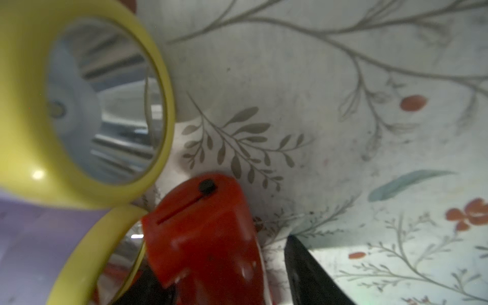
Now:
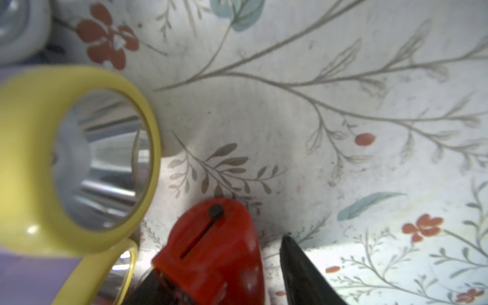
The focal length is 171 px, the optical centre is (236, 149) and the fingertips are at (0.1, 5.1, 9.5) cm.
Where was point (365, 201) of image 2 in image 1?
[405, 180]
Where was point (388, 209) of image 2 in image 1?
[431, 190]
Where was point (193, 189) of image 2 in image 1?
[208, 159]
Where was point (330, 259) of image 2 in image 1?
[355, 244]
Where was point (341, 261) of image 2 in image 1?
[368, 247]
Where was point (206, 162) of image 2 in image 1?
[223, 128]
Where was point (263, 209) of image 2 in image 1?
[284, 184]
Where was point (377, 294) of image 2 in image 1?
[405, 285]
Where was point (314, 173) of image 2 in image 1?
[346, 144]
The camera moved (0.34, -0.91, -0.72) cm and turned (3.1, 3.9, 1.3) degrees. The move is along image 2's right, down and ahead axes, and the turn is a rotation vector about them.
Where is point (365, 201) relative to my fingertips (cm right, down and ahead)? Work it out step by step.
Match in image 1: (405, 180)
Lens distortion: small
Corrected for the turn = (405, 180) rotated by (-3.1, -3.9, -1.3) degrees = (386, 184)
Parallax in x = 386 - 365 = 21 px
Pixels from centre = 386 - 236 = 150 px
Depth = (focal length * move right - pixels from centre * move ahead) / parallax = (171 * 0.34 - 150 * (-0.72)) / 21 = (58.14 - (-108)) / 21 = 166.14 / 21 = 7.9 cm
Right of the camera: about 6.0 cm
Down from the camera: about 2.2 cm
From the fingertips = (right, down, depth) - fingertips = (6.0, 2.2, 7.9) - (0.1, 5.1, 9.5) = (5.9, -2.9, -1.6) cm
Between the fingers? no
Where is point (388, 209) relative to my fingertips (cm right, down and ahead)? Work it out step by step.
Match in image 1: (431, 190)
Lens distortion: small
Corrected for the turn = (431, 190) rotated by (-3.1, -3.9, -1.3) degrees = (409, 193)
Parallax in x = 409 - 388 = 21 px
Pixels from centre = 409 - 236 = 173 px
Depth = (focal length * move right - pixels from centre * move ahead) / parallax = (171 * 0.34 - 173 * (-0.72)) / 21 = (58.14 - (-124.56)) / 21 = 182.7 / 21 = 8.7 cm
Right of the camera: about 7.8 cm
Down from the camera: about 2.9 cm
From the fingertips = (right, down, depth) - fingertips = (7.8, 2.9, 8.7) - (0.1, 5.1, 9.5) = (7.7, -2.2, -0.8) cm
Between the fingers? no
